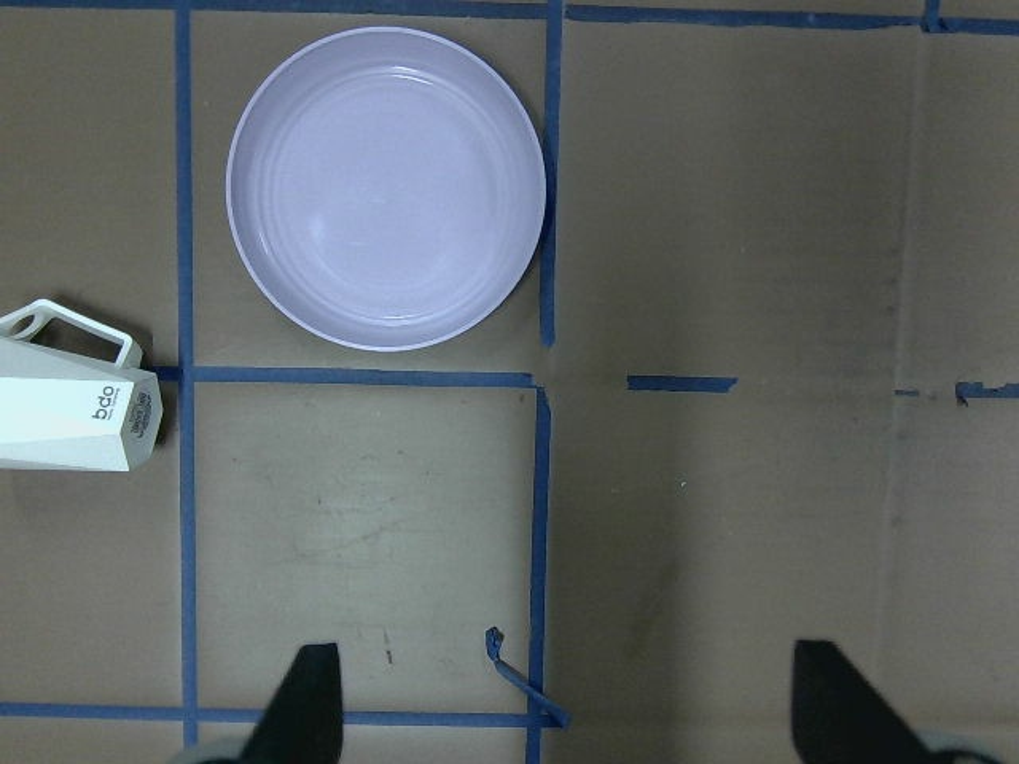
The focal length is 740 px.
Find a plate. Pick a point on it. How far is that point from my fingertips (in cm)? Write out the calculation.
Where the fingertips would meet: pixel (570, 649), depth: about 16.0 cm
Plate: pixel (387, 167), depth: about 47.9 cm
Forward = object depth - fingertip depth = 47.9 - 16.0 = 31.9 cm
Right of the fingertips: about -9.6 cm
Down from the fingertips: about -19.7 cm
Distance = sqrt(forward^2 + right^2 + down^2) = sqrt(31.9^2 + (-9.6)^2 + (-19.7)^2) = 38.7 cm
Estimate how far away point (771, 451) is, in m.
0.504
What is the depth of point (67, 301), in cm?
48.9
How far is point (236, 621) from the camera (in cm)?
51.0
